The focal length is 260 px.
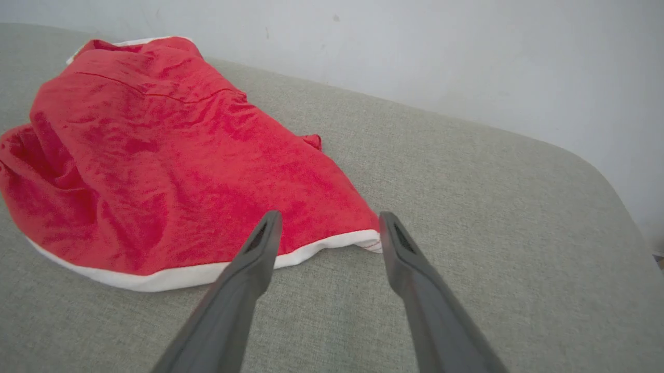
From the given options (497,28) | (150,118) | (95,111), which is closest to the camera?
(95,111)

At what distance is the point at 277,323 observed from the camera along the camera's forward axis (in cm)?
15.7

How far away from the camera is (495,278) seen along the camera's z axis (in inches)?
7.66

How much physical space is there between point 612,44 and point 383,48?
0.324m

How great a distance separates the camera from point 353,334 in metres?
0.158

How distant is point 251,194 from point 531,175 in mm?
306

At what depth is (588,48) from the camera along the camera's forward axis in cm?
34.5

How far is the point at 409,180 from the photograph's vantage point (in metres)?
0.249

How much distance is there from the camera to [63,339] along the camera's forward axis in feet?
0.447

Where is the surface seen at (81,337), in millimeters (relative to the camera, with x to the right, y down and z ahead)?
(-144, 76, 138)

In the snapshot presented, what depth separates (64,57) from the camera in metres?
0.312

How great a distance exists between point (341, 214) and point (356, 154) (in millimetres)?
96

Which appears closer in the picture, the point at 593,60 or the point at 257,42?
the point at 593,60

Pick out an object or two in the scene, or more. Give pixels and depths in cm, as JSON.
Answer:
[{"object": "garment", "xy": [170, 170], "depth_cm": 20.2}]

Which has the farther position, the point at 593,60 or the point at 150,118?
the point at 593,60

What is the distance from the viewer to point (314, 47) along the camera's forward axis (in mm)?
453

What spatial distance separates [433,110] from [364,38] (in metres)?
0.179

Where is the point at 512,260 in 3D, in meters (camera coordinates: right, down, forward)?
(0.149, 0.046, 0.208)
